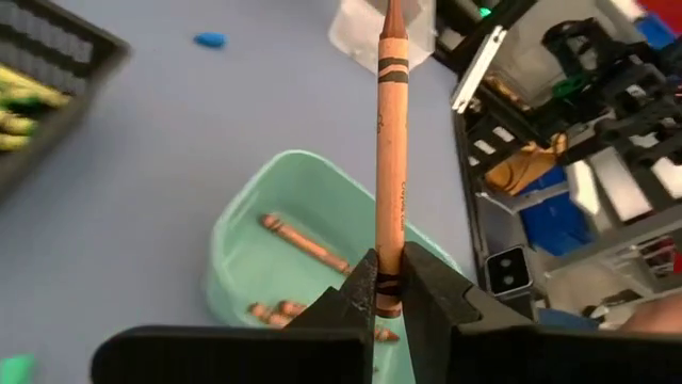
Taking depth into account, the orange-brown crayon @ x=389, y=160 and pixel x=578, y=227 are 263 cm apart.
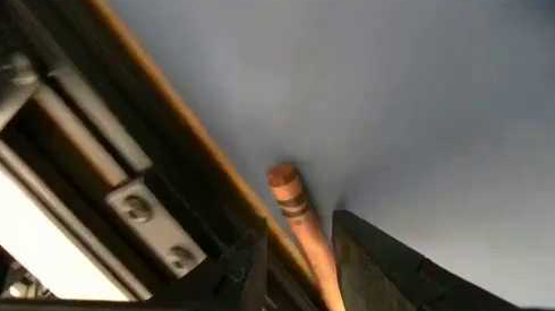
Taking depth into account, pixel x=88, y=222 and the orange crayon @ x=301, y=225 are 8 cm apart.
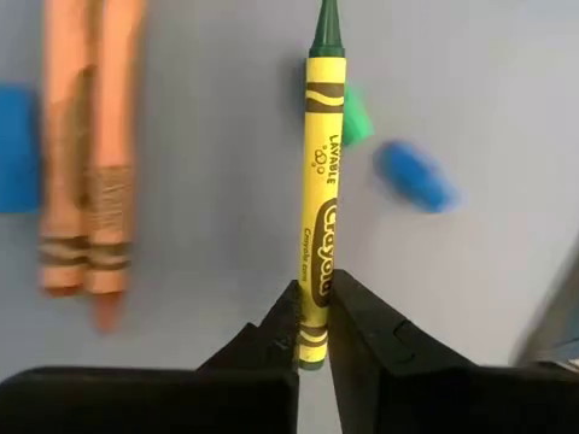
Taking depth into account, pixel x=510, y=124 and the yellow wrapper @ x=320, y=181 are 11 cm apart.
